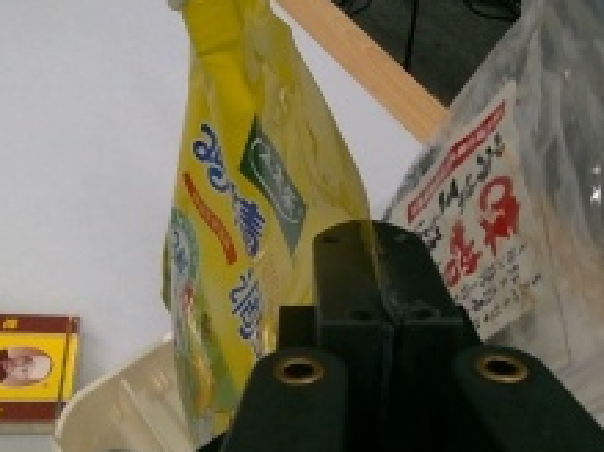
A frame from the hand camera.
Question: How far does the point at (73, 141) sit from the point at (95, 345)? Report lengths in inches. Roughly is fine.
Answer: 6

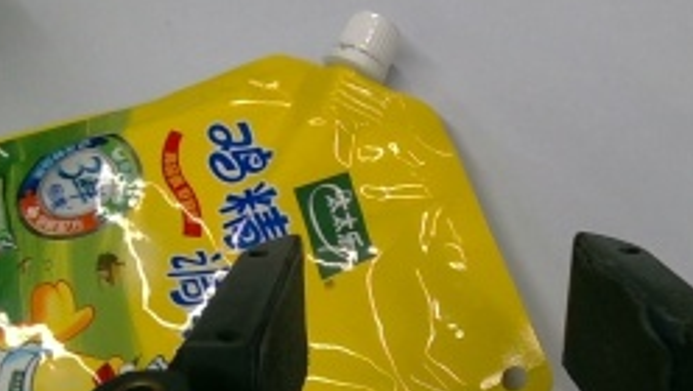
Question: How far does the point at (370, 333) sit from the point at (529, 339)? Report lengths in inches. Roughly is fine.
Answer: 2

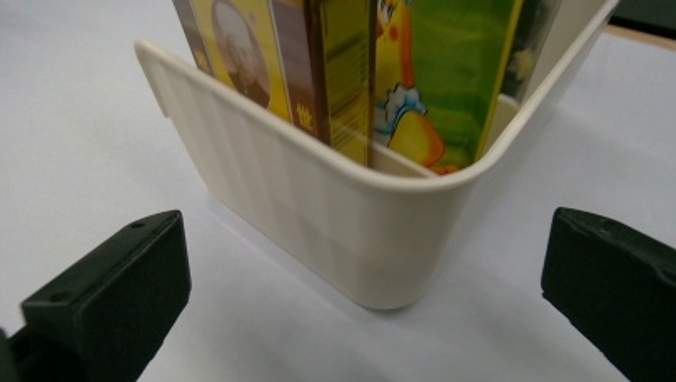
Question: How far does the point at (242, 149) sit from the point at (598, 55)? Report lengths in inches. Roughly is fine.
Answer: 13

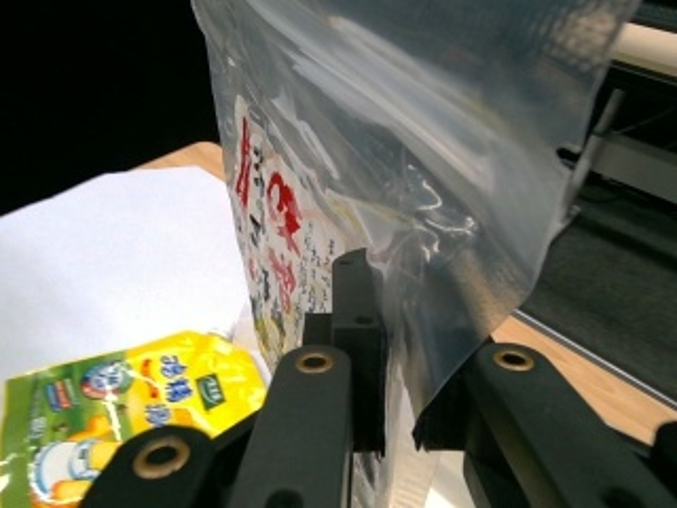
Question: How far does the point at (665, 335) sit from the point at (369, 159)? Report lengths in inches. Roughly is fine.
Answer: 64

